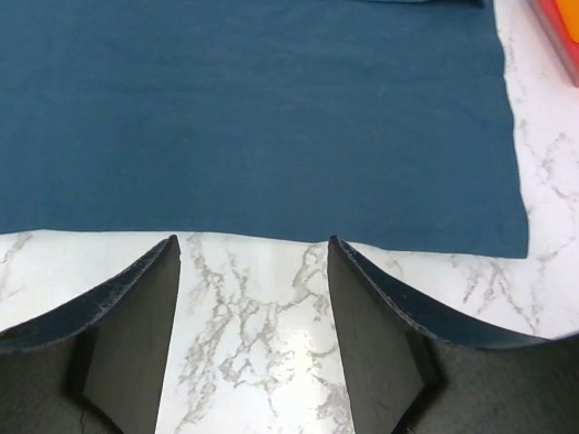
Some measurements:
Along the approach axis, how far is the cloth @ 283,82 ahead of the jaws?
Approximately 19.6 cm
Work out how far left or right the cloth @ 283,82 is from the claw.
2.3 cm right
